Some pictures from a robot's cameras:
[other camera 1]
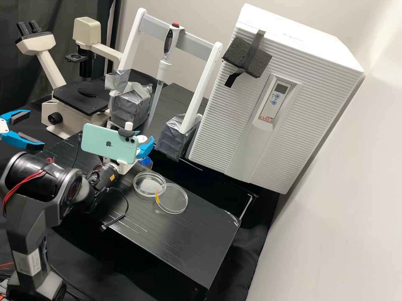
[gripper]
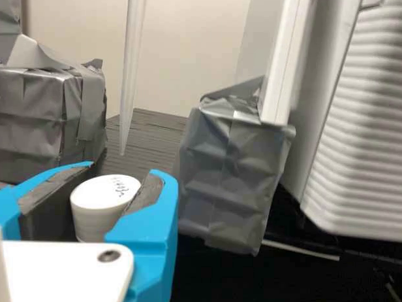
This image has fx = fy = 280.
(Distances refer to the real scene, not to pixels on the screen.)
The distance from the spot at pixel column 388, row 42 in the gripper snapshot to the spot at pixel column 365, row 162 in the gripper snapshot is 8.0 cm.
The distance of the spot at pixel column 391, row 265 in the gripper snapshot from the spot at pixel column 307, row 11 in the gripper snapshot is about 25.1 cm.
